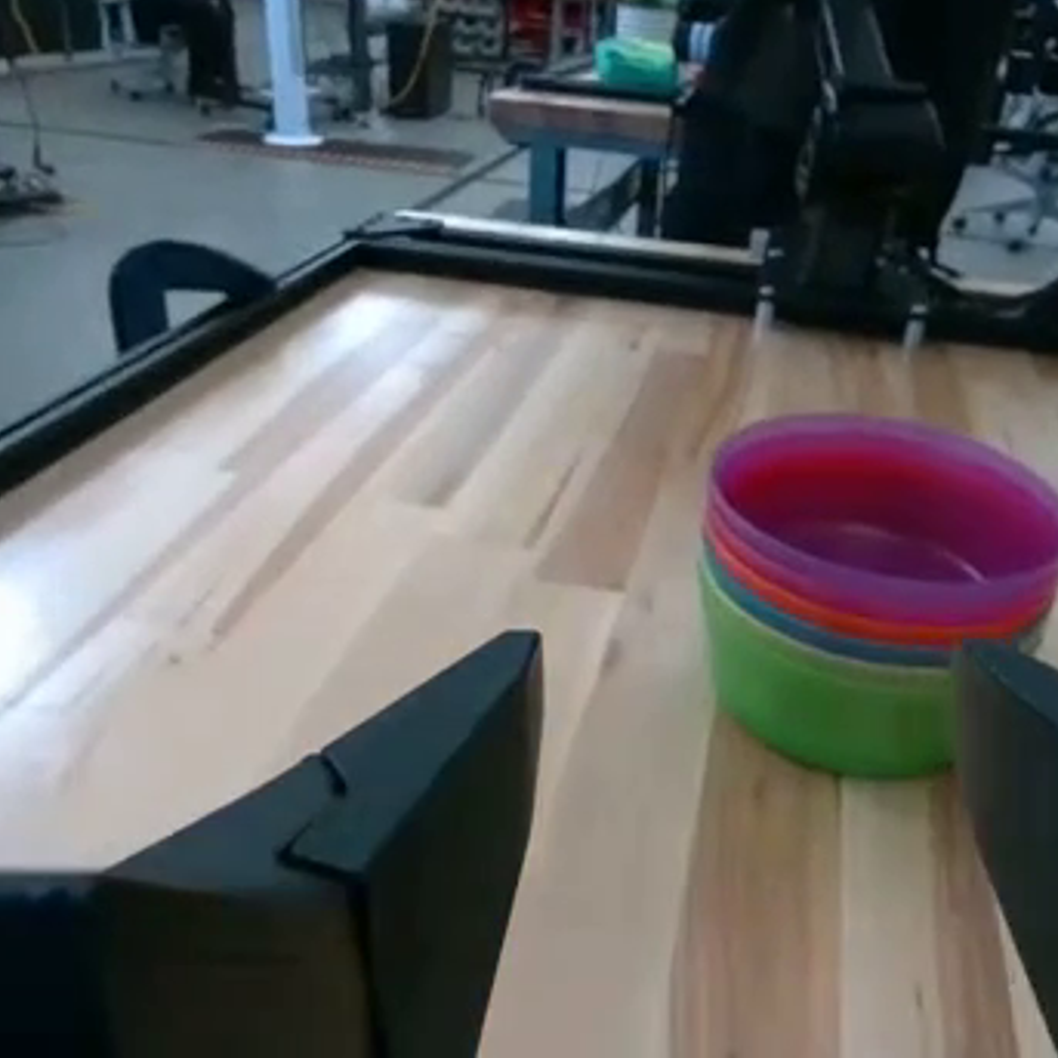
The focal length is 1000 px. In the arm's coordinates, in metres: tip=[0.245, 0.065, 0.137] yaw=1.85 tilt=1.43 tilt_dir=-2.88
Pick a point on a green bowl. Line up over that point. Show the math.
Green bowl: pixel (855, 717)
Going straight down, the gripper lands: below the picture
Error right in the picture ≈ 0.056 m
Error up in the picture ≈ 0.156 m
Picture right, in the arm's axes = (cos(yaw), sin(yaw)) = (cos(1.85), sin(1.85)) = (-0.276, 0.961)
Picture up, in the arm's axes = (-sin(yaw), cos(yaw)) = (-0.961, -0.276)
Move = error right · picture right + error up · picture up = 0.056 · (-0.276, 0.961) + 0.156 · (-0.961, -0.276) = (-0.165, 0.011) m
Goal = tip + move = (0.245, 0.065) + (-0.165, 0.011) = (0.080, 0.076) m
Length of the move = √((-0.165)² + 0.011²) = 0.165 m
Lined up before moving (within 0.02 m)? 0.165 ≥ 0.02, so no
